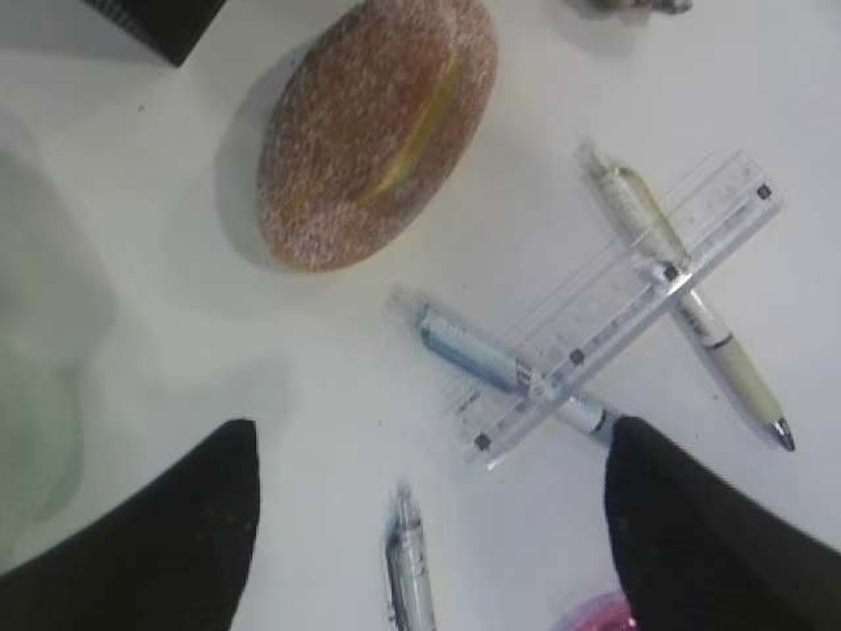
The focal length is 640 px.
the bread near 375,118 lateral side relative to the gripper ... left
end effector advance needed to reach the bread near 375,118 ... 4.3 inches
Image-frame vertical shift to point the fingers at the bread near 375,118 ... up
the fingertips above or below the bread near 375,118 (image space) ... below
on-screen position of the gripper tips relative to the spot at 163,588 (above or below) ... above
